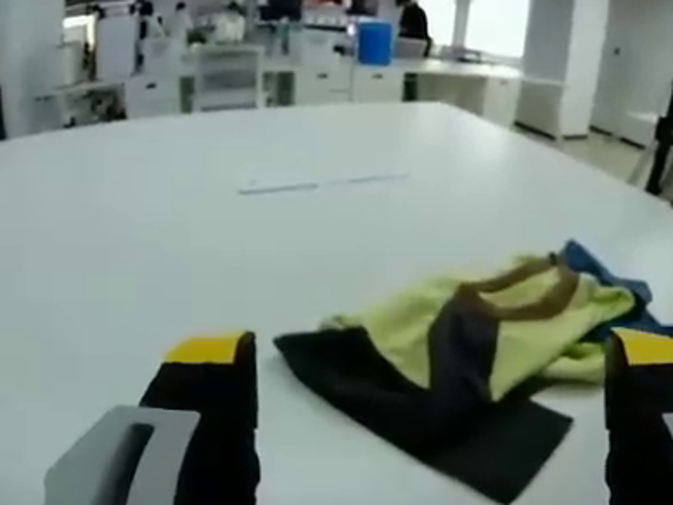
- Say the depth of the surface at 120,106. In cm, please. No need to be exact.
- 201 cm
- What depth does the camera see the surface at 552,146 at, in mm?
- 3502 mm
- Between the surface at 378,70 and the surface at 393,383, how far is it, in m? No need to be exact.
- 2.50 m
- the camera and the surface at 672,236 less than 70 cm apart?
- yep
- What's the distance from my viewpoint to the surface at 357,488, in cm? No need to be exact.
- 20 cm
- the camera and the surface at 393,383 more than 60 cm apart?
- nope
